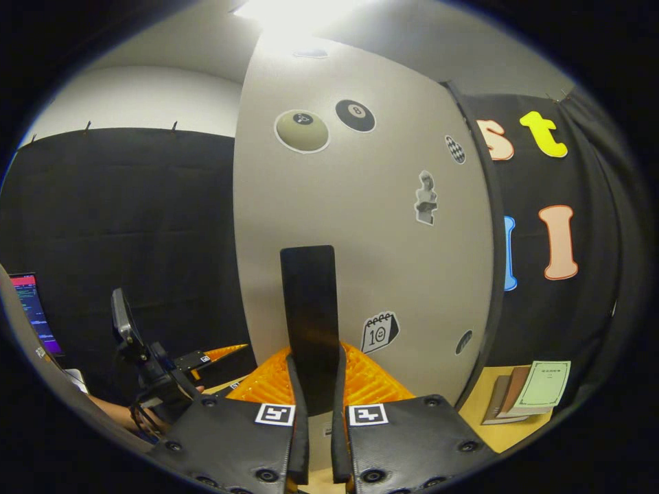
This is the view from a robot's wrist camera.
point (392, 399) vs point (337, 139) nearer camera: Point (392, 399).
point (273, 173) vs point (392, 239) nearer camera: Point (273, 173).
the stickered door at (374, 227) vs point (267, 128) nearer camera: Point (267, 128).
